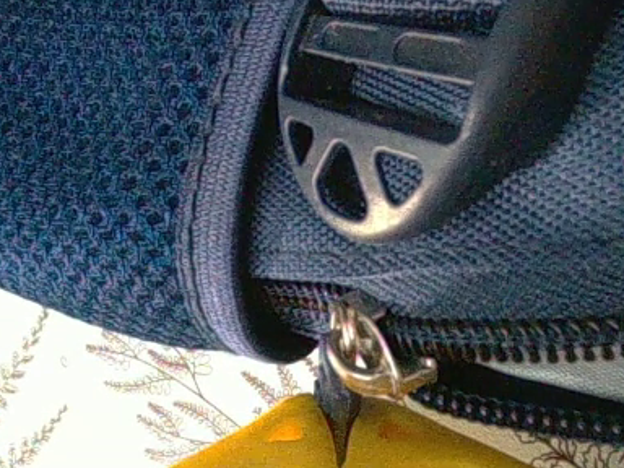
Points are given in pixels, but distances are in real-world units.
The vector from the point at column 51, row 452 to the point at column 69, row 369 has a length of 0.018 metres.
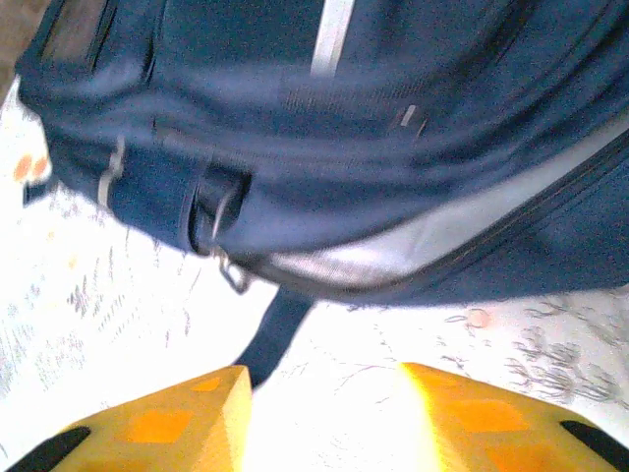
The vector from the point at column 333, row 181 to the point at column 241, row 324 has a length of 0.121 metres.
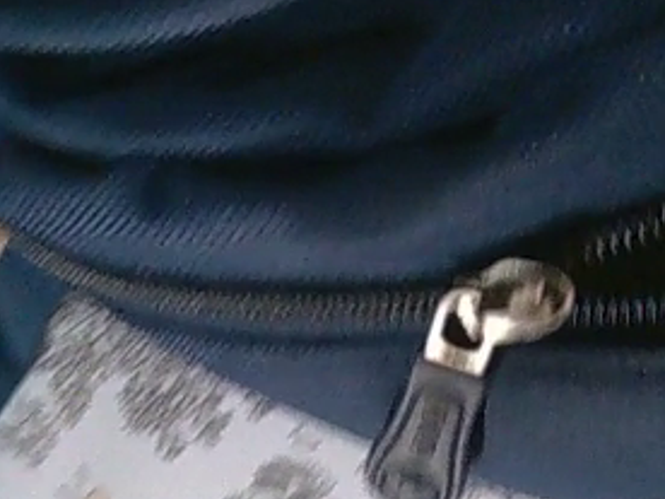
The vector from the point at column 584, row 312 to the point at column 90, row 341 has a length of 0.146 metres.
